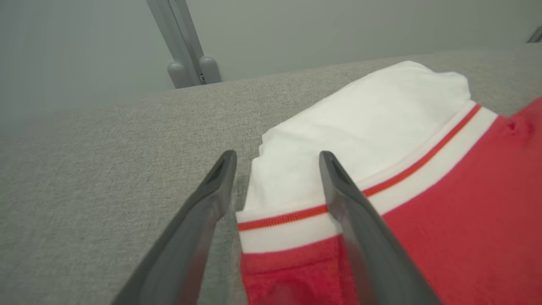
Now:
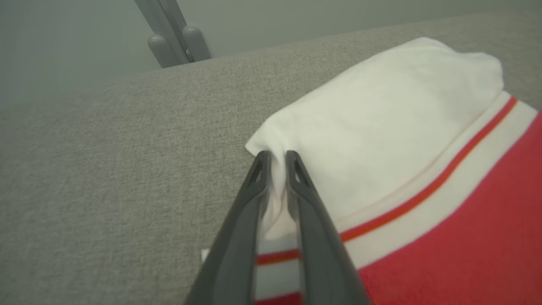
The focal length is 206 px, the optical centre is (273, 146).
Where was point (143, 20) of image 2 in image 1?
[166, 48]
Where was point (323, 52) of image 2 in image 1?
[328, 76]
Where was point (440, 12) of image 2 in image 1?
[427, 52]
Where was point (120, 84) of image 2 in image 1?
[157, 95]
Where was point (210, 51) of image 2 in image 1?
[221, 77]
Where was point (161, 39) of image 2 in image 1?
[180, 65]
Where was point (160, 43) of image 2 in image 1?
[178, 69]
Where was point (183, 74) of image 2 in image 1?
[212, 89]
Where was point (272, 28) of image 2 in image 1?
[278, 61]
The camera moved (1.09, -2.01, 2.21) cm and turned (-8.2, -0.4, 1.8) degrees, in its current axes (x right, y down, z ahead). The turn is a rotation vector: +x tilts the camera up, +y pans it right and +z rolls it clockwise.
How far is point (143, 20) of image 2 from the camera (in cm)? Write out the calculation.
Same point in image 1: (166, 48)
Lens distortion: too large to triangulate
Depth by eye: about 34.0 cm
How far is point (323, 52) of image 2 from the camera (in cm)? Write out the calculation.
Same point in image 1: (328, 76)
Lens distortion: small
With the camera's turn undone = (328, 76) rotated by (8.2, 0.4, -1.8) degrees = (330, 39)
Disparity in y = 39 - 52 = -13 px
Pixels from centre = 39 - 146 = -107 px
Depth = (focal length * move down - pixels from centre * move ahead) / disparity = (206 * (-2.01) - (-107) * 2.21) / (-13) = (-414.06 - (-236.47)) / (-13) = -177.59 / (-13) = 13.7 cm
